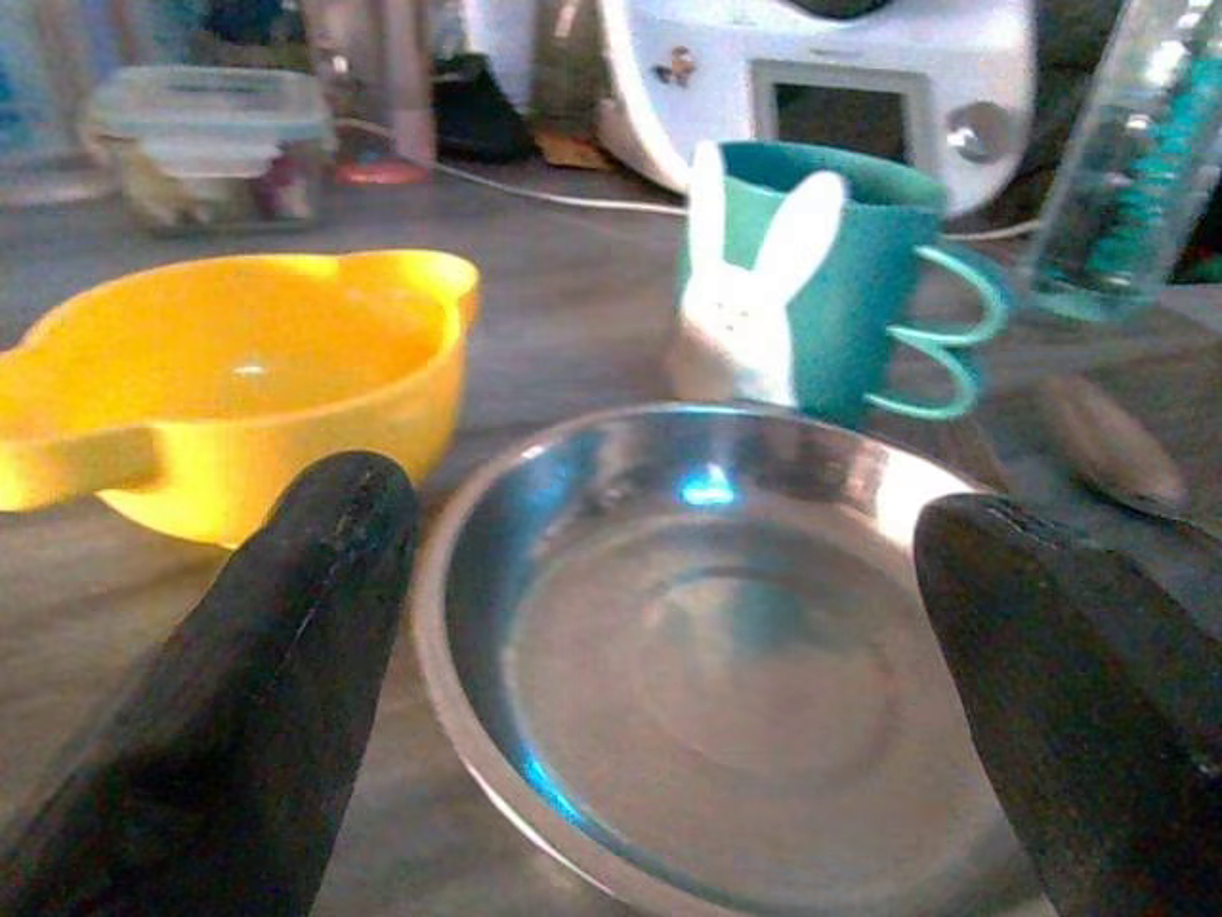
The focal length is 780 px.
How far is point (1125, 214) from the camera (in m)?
0.39
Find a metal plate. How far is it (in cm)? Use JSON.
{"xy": [684, 669], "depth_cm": 18.7}
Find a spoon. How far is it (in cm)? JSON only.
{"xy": [1114, 453], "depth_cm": 28.6}
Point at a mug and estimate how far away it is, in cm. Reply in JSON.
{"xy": [804, 253], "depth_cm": 22.1}
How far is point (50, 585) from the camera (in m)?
0.19
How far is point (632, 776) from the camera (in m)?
0.16
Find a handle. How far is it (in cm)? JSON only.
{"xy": [930, 339], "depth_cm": 23.8}
